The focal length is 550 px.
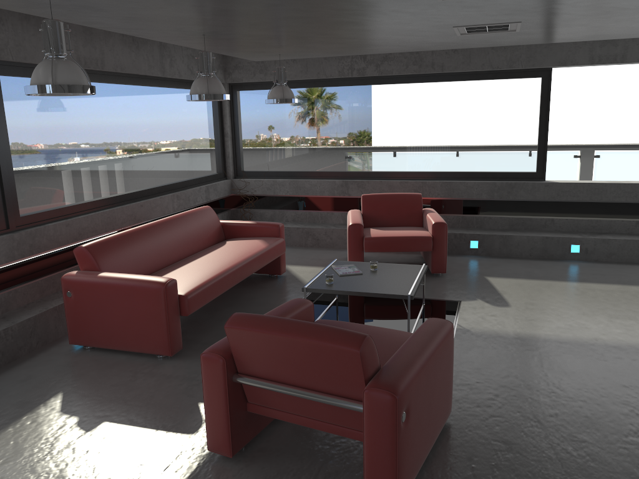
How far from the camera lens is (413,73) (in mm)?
7688

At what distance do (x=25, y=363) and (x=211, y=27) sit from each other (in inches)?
124

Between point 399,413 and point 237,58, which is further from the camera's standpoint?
point 237,58

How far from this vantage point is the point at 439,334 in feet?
10.5

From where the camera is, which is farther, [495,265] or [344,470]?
[495,265]

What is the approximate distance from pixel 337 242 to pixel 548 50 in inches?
150

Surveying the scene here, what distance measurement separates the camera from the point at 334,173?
848 cm

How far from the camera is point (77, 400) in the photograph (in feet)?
12.8

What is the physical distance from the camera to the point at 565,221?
7499 mm

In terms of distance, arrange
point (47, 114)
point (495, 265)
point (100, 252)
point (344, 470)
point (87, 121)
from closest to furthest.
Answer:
point (344, 470) < point (100, 252) < point (47, 114) < point (87, 121) < point (495, 265)

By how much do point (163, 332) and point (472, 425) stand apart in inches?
96.9

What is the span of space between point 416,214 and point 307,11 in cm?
381

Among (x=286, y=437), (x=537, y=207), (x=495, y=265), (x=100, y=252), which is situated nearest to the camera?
(x=286, y=437)

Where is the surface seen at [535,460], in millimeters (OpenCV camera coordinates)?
(1205, 1237, 3094)

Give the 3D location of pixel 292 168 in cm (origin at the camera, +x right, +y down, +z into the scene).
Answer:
(-43, -113, 873)

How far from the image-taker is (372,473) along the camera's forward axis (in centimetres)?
268

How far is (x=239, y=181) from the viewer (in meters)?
8.85

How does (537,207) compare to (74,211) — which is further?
(537,207)

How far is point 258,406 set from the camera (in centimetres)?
317

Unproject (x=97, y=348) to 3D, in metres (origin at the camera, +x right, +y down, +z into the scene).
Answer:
(-1.93, 0.94, 4.80)

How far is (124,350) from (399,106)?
525 cm

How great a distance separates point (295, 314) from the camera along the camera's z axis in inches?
144

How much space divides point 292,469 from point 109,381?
183cm
